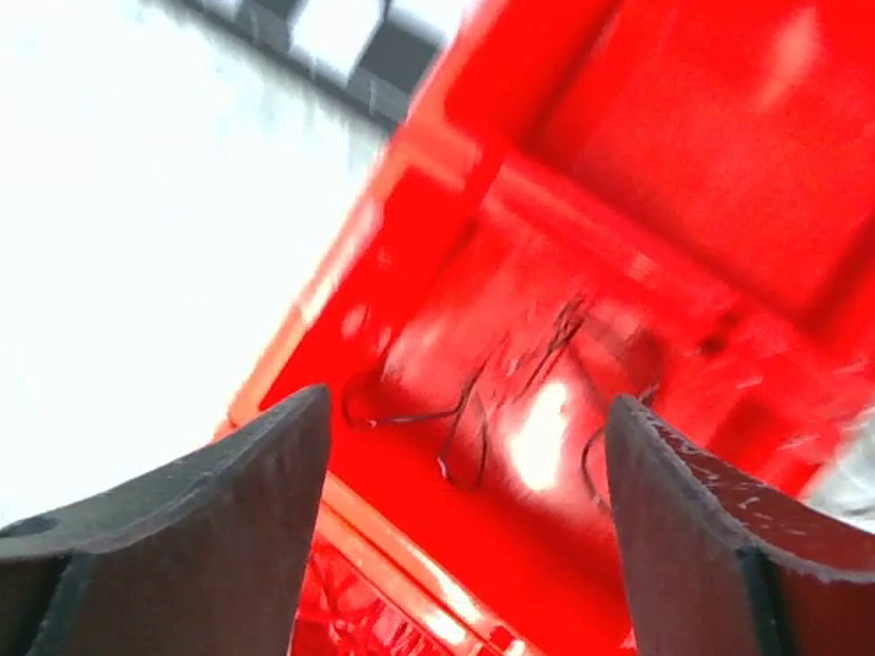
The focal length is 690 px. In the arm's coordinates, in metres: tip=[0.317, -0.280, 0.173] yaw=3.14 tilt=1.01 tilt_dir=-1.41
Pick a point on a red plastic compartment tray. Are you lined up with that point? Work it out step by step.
Red plastic compartment tray: at (699, 168)
Where the gripper would land if lowered straight down: (573, 405)
Gap right in the picture ≈ 0.053 m
Gap up in the picture ≈ 0.097 m
Picture right, in the arm's axes = (cos(yaw), sin(yaw)) = (cos(3.14), sin(3.14)) = (-1.000, 0.002)
Picture up, in the arm's axes = (-sin(yaw), cos(yaw)) = (-0.002, -1.000)
Move = gap right × picture right + gap up × picture up = 0.053 × (-1.000, 0.002) + 0.097 × (-0.002, -1.000) = (-0.053, -0.097) m
New position = tip + move = (0.317, -0.280) + (-0.053, -0.097) = (0.264, -0.377) m
Length of the move = √((-0.053)² + (-0.097)²) = 0.111 m
Lined up (within 0.02 m)? 0.111 ≥ 0.02, so no
